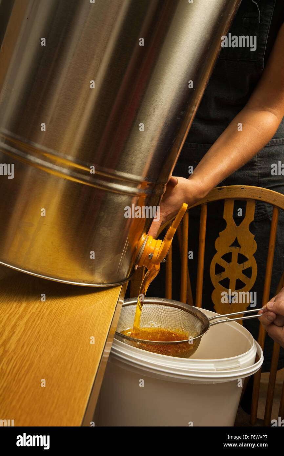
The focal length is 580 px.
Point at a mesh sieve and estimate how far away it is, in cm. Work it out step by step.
Location: (166, 321)
Opposite edges: (119, 319), (206, 331)
Size in the image = sqrt((206 - 119)^2 + (331 - 319)^2) = 88 px
Actual size ≈ 17.6 cm
Distance from the camera = focal length * actual size / size in the image = 580 * 17.6 / 88 = 116.0 cm
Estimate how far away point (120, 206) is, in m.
0.884
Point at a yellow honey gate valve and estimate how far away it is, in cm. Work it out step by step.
Location: (157, 245)
Opposite edges: (135, 268), (187, 204)
Size in the image = sqrt((187 - 135)^2 + (268 - 204)^2) = 82 px
Actual size ≈ 13.9 cm
Distance from the camera = focal length * actual size / size in the image = 580 * 13.9 / 82 = 98.3 cm
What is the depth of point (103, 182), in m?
0.852
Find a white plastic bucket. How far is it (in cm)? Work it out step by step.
Location: (179, 382)
Opposite edges: (97, 405), (261, 360)
Size in the image = sqrt((261 - 97)^2 + (405 - 360)^2) = 170 px
Actual size ≈ 28.8 cm
Distance from the camera = focal length * actual size / size in the image = 580 * 28.8 / 170 = 98.3 cm
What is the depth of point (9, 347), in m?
0.767
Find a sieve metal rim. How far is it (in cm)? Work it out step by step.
Location: (170, 304)
Opposite edges: (116, 330), (208, 320)
Size in the image = sqrt((208 - 116)^2 + (330 - 320)^2) = 93 px
Actual size ≈ 19.0 cm
Distance from the camera = focal length * actual size / size in the image = 580 * 19.0 / 93 = 118.5 cm
